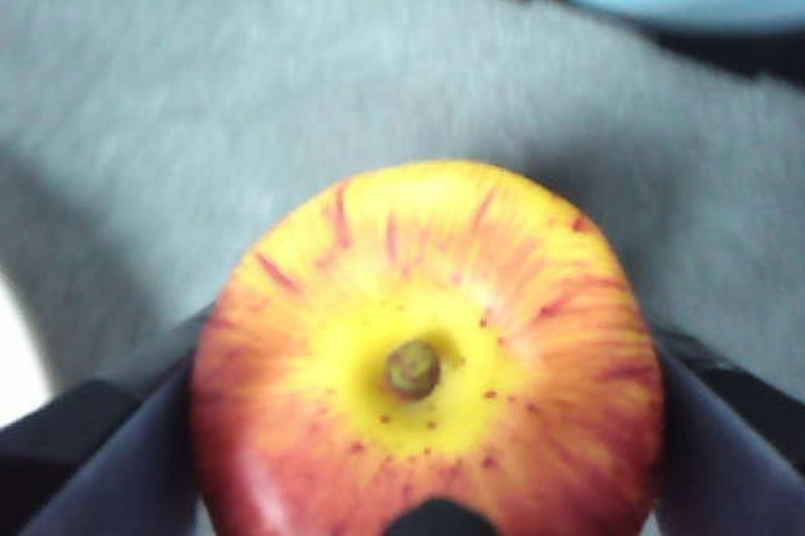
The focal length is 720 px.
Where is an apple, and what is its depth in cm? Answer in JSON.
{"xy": [432, 335], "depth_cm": 9.1}
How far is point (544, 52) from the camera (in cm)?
17.5
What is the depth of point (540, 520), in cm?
8.1
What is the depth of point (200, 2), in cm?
18.5
